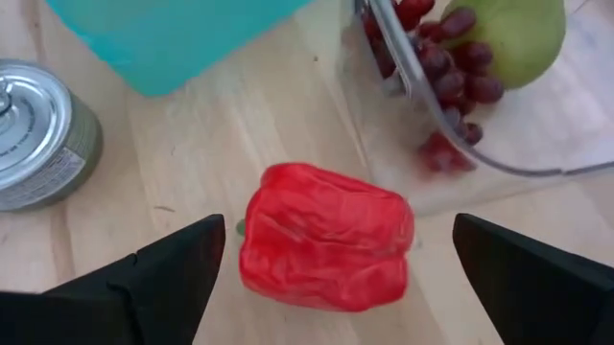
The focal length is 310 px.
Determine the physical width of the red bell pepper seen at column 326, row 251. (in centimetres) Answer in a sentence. The physical width of the red bell pepper seen at column 326, row 251 comes out to 6.9 centimetres.
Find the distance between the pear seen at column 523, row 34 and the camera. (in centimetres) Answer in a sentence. The camera sees the pear seen at column 523, row 34 at a depth of 17.8 centimetres.
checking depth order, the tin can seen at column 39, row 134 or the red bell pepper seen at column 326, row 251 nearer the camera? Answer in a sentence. In the depth comparison of the tin can seen at column 39, row 134 and the red bell pepper seen at column 326, row 251, the closer one is the red bell pepper.
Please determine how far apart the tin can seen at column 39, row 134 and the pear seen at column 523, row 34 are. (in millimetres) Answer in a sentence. In the real scene, the tin can seen at column 39, row 134 and the pear seen at column 523, row 34 are separated by 278 millimetres, point to point.
